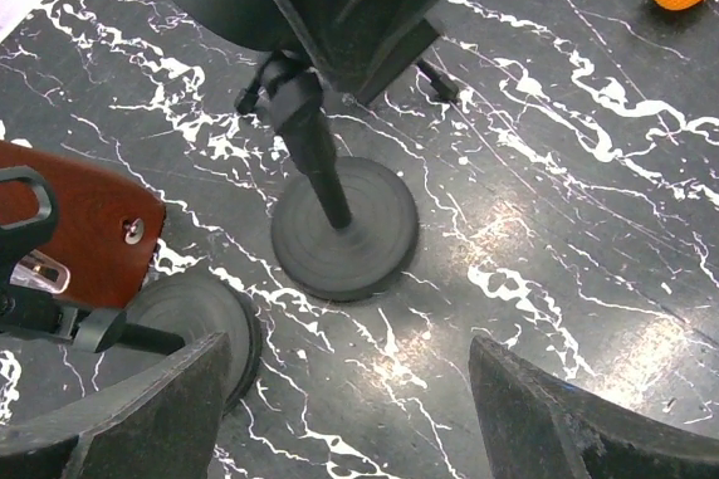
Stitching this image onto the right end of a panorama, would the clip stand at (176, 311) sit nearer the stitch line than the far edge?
yes

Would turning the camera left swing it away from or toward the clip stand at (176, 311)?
toward

